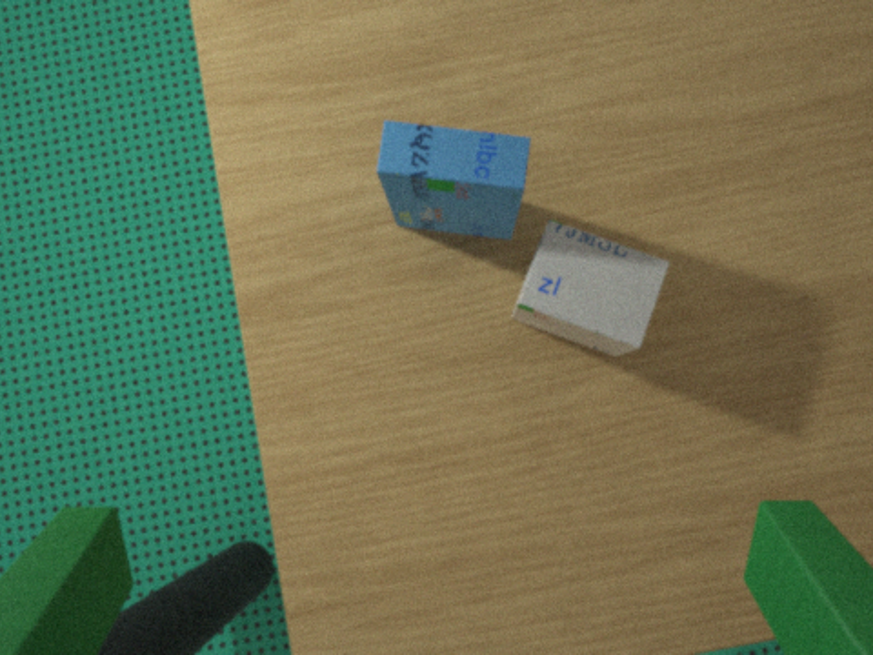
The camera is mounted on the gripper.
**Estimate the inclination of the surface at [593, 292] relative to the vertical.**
90°

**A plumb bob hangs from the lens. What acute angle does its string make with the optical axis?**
7°

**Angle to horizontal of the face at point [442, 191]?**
90°

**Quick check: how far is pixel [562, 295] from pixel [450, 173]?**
10 cm

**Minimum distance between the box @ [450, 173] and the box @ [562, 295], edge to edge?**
2 cm

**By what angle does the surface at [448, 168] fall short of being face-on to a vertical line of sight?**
0°

